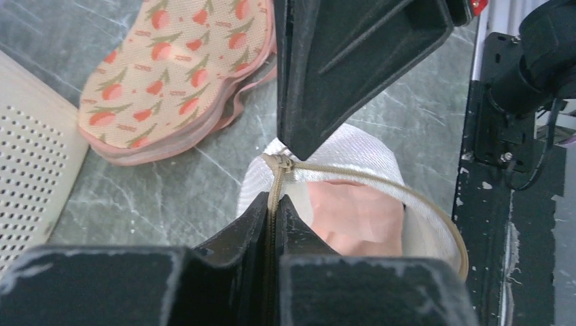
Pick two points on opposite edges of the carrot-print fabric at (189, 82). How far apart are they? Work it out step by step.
Real size ≈ 22.8 cm
Edge pixels: (86, 82), (264, 82)
Apparent size = 264 - 86 = 178 px
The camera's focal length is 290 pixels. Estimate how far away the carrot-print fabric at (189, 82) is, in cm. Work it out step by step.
Distance = focal length × real size / apparent size = 290 × 22.8 / 178 = 37.1 cm
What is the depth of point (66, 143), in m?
0.332
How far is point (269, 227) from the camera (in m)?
0.116
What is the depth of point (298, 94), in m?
0.114
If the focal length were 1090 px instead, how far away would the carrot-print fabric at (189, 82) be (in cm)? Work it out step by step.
Distance = focal length × real size / apparent size = 1090 × 22.8 / 178 = 139.6 cm
